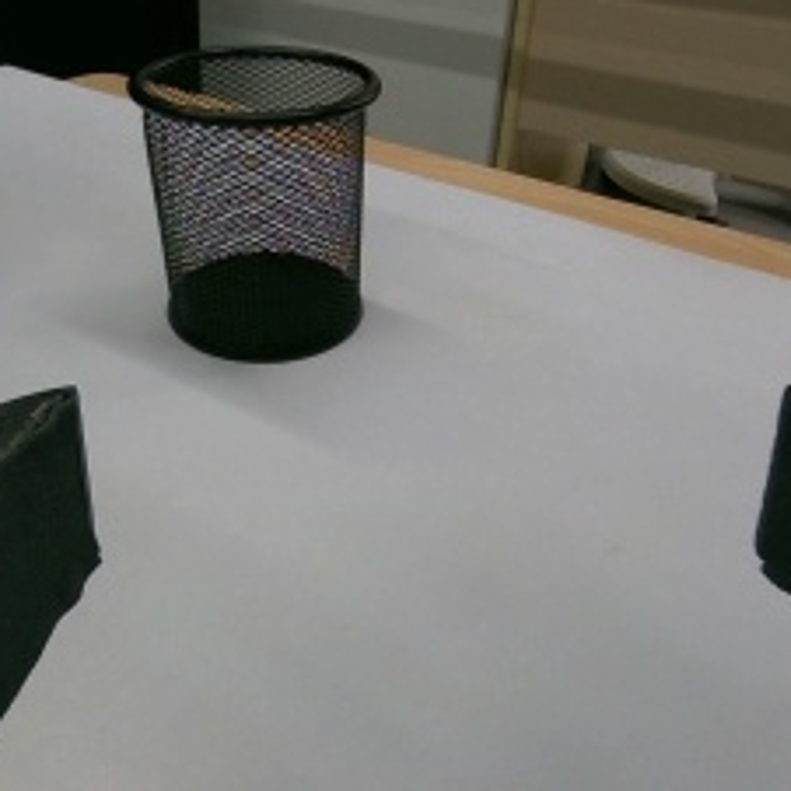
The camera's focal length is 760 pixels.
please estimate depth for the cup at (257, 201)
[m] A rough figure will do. about 0.26 m
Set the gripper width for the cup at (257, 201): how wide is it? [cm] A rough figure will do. about 8 cm
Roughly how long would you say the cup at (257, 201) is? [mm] about 129 mm
